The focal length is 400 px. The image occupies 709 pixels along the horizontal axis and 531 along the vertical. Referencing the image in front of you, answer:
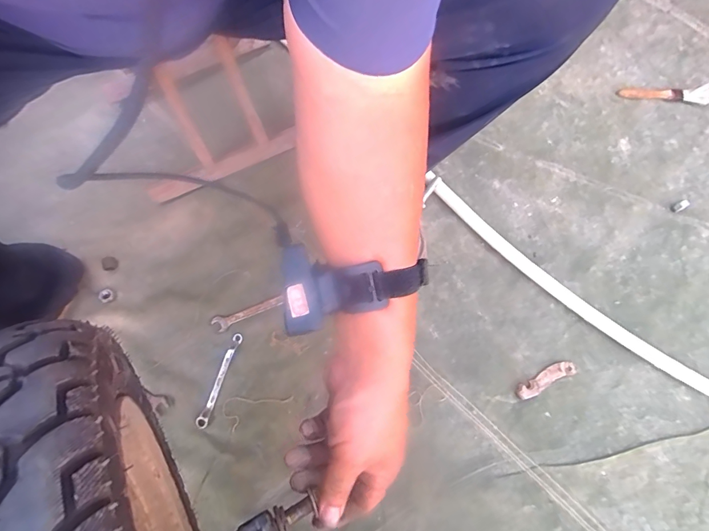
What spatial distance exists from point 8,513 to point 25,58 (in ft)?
1.027

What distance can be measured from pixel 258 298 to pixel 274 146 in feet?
0.856

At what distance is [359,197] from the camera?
11.05 inches

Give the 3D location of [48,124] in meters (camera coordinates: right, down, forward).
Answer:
(-0.526, -0.243, 0.671)

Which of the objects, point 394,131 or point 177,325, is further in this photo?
point 177,325

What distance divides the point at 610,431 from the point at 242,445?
1.723 ft

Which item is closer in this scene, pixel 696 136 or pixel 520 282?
pixel 520 282

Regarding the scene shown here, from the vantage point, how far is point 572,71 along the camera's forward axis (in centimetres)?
75.3

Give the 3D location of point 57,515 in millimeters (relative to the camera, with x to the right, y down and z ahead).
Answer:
(-100, 84, 133)

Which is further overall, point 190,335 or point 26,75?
point 190,335

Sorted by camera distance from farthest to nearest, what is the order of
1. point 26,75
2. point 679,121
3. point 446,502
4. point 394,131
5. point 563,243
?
1. point 679,121
2. point 563,243
3. point 446,502
4. point 26,75
5. point 394,131

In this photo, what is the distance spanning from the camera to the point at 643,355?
603 mm

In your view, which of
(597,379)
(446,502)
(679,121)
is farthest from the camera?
(679,121)

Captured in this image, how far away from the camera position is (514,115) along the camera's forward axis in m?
0.719

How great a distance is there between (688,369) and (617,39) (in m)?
0.613

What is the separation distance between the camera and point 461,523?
53.4 cm

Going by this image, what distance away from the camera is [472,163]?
0.705m

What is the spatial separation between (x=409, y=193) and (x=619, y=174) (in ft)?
1.934

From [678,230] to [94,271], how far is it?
0.949m

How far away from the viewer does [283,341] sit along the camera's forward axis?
2.030 ft

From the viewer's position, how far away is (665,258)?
25.89 inches

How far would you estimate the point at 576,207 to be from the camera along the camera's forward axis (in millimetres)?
675

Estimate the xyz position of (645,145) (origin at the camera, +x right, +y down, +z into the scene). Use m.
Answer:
(0.512, -0.212, 0.710)
